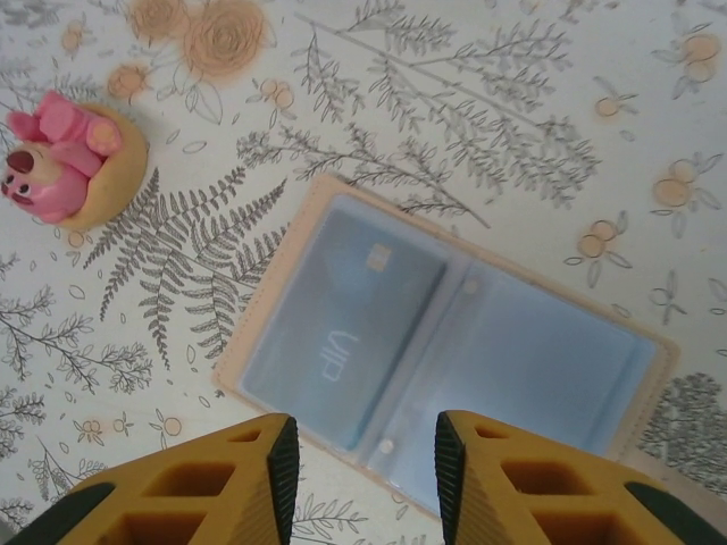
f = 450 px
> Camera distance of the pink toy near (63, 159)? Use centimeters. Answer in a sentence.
Measured from the camera, the pink toy near (63, 159) is 19.0cm away.
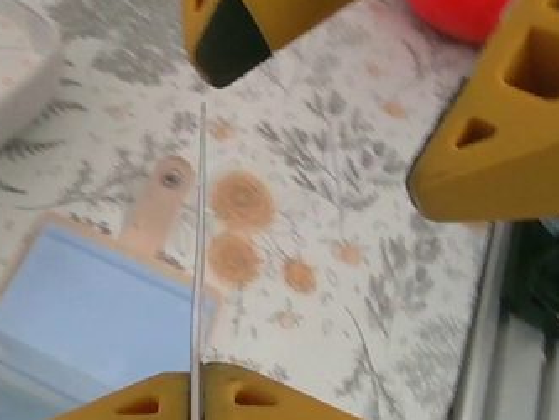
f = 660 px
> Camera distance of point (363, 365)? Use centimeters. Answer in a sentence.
Measured from the camera, point (363, 365) is 36.2cm away.
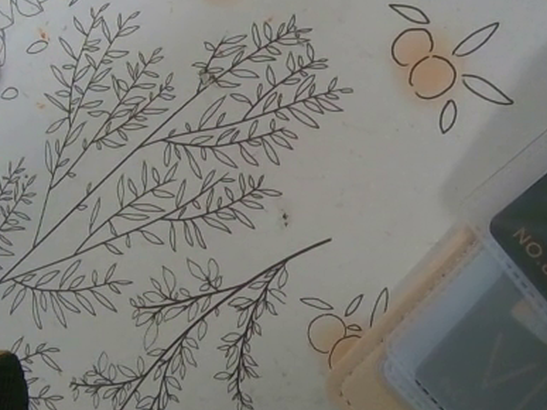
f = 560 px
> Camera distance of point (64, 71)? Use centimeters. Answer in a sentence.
Measured from the camera, point (64, 71) is 15.1cm away.
